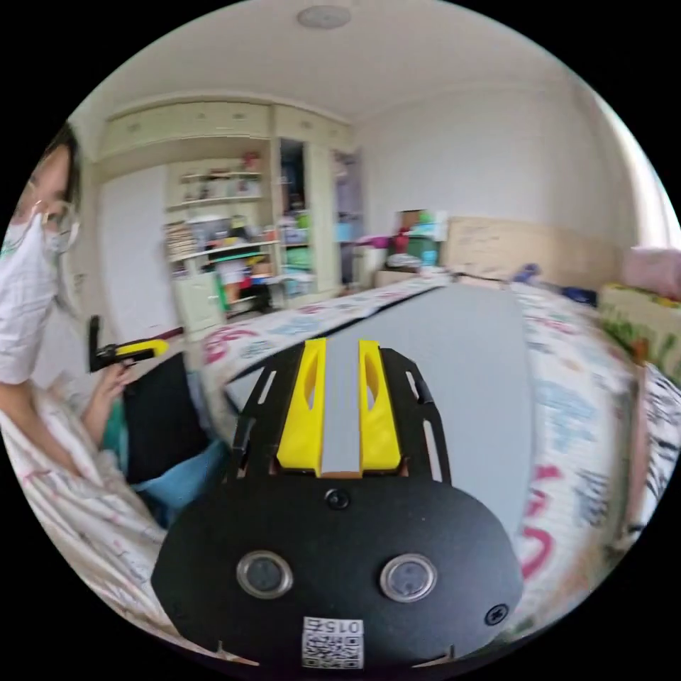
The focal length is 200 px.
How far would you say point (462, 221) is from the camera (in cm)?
243.1

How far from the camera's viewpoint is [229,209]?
2.928m

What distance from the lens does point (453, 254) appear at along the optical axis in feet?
8.866

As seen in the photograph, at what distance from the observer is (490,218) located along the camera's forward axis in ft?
6.876

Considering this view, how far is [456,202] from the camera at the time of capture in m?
2.390

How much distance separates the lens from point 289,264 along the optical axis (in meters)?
3.478

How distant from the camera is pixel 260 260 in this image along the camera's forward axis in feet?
11.111

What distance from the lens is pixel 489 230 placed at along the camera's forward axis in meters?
2.181
